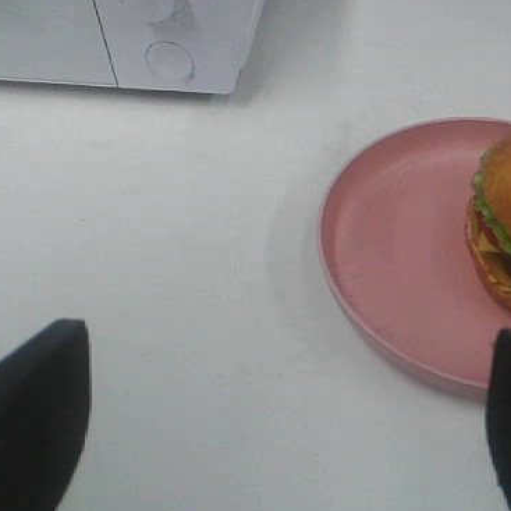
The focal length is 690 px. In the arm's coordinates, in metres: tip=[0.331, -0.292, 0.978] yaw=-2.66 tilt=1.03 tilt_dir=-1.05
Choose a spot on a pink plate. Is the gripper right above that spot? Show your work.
Pink plate: pixel (394, 259)
Going straight down, the gripper lands: below the picture
Offset right in the picture ~ 0.050 m
Offset up in the picture ~ 0.180 m
Picture right, in the arm's axes = (cos(yaw), sin(yaw)) = (cos(-2.66), sin(-2.66)) = (-0.886, -0.463)
Picture up, in the arm's axes = (-sin(yaw), cos(yaw)) = (0.463, -0.886)
Move = offset right * picture right + offset up * picture up = 0.050 * (-0.886, -0.463) + 0.180 * (0.463, -0.886) = (0.039, -0.183) m
Goal = tip + move = (0.331, -0.292) + (0.039, -0.183) = (0.370, -0.475) m
Length of the move = sqrt(0.039**2 + (-0.183)**2) = 0.187 m
Lined up (within 0.02 m)? 0.187 >= 0.02, so no
